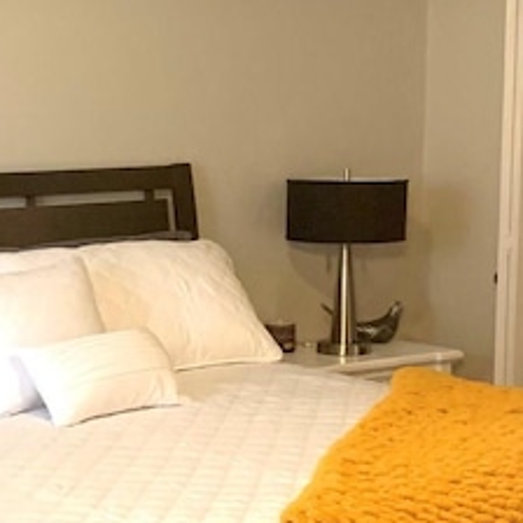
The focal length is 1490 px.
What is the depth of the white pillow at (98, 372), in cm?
344.1
